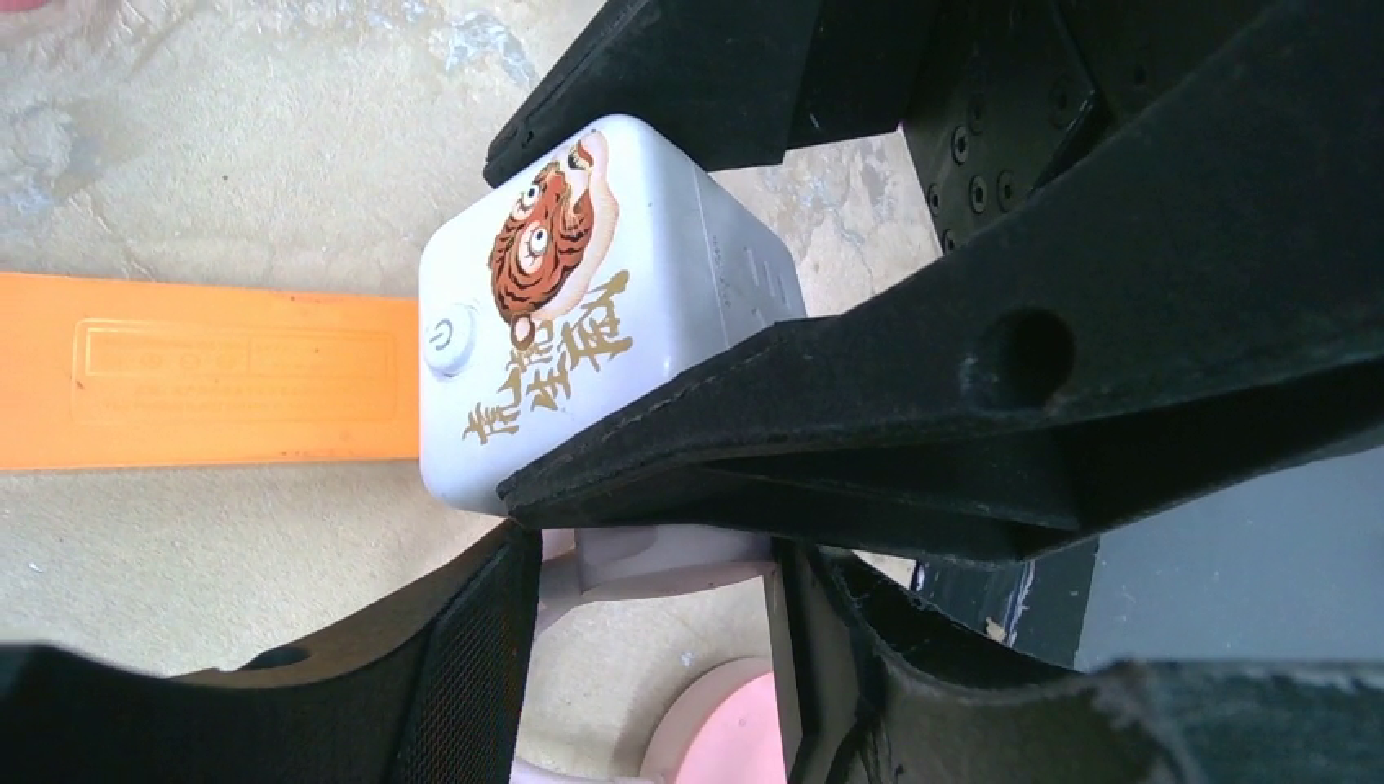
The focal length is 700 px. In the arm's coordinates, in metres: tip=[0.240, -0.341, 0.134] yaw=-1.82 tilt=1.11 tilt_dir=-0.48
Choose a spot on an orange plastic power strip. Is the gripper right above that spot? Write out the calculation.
Orange plastic power strip: pixel (160, 374)
Where the gripper would land: (665, 513)
Error right in the picture: about -0.111 m
Error up in the picture: about 0.037 m
Picture right, in the arm's axes = (cos(yaw), sin(yaw)) = (cos(-1.82), sin(-1.82)) = (-0.247, -0.969)
Picture up, in the arm's axes = (-sin(yaw), cos(yaw)) = (0.969, -0.247)
Move = error right * picture right + error up * picture up = -0.111 * (-0.247, -0.969) + 0.037 * (0.969, -0.247) = (0.063, 0.098) m
Target = tip + move = (0.240, -0.341) + (0.063, 0.098) = (0.303, -0.243) m
Length of the move = sqrt(0.063^2 + 0.098^2) = 0.117 m
Lined up (within 0.02 m)? 0.117 >= 0.02, so no
